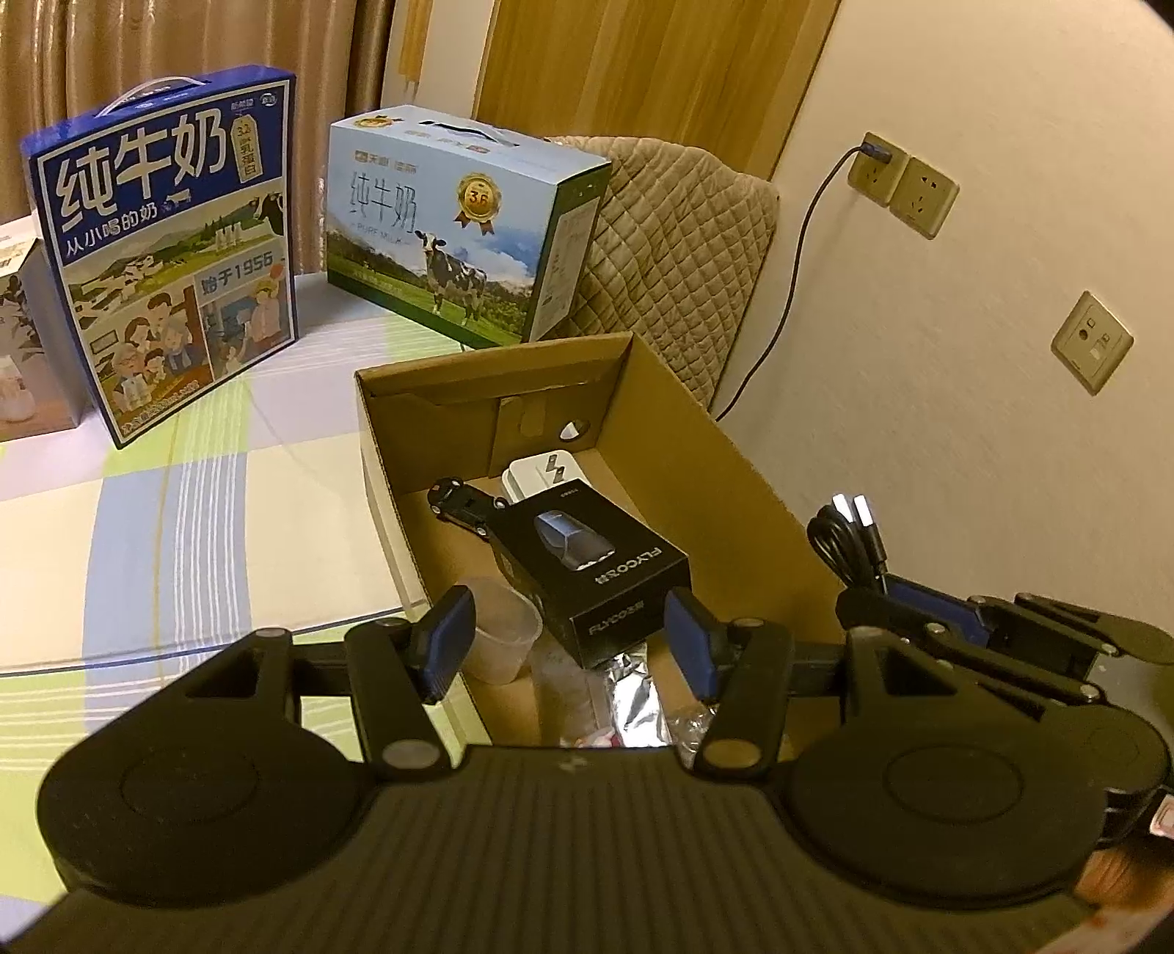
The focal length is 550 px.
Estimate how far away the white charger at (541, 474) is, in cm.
43.2
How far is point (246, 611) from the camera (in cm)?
32.0
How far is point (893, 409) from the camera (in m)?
0.680
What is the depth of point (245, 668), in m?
0.078
